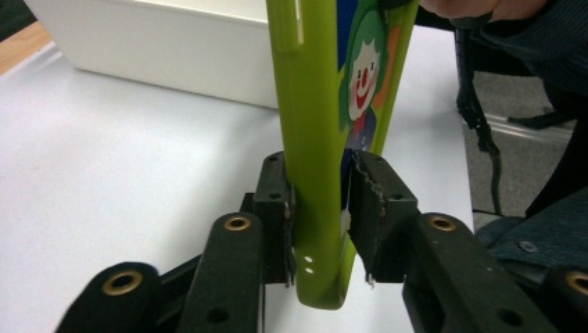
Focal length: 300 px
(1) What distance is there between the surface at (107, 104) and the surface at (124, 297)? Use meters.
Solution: approx. 0.308 meters
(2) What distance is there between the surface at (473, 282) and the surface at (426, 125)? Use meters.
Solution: approx. 0.278 meters
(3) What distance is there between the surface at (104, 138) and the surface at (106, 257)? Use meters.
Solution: approx. 0.120 meters
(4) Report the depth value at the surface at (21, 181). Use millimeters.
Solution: approx. 245 millimeters
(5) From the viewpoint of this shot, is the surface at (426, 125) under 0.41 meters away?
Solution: yes
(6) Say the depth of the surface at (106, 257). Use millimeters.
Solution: approx. 208 millimeters
